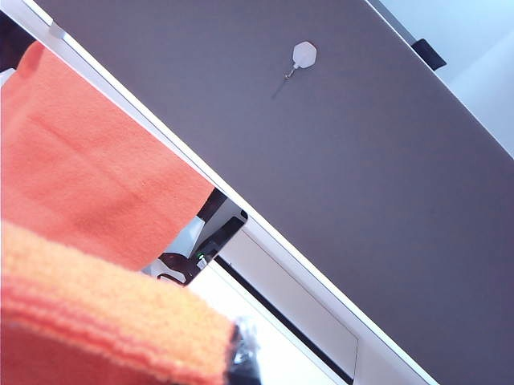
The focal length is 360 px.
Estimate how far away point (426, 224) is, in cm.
52.9
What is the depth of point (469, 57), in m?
1.941
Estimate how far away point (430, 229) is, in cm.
53.1
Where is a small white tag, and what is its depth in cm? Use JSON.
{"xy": [304, 54], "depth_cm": 46.6}
